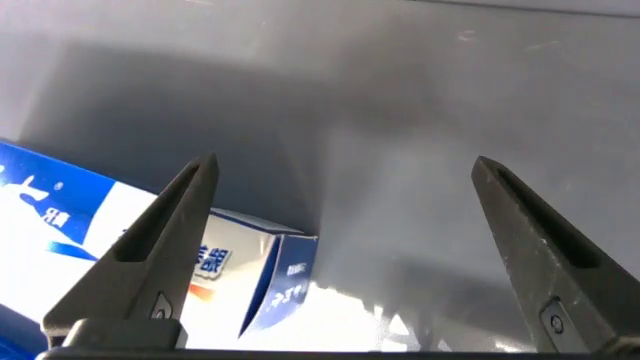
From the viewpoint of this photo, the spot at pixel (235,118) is 19.6 cm away.
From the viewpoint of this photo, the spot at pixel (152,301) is 7.7 cm away.
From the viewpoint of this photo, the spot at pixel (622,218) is 13.5 cm away.
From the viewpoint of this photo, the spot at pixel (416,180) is 16.0 cm away.
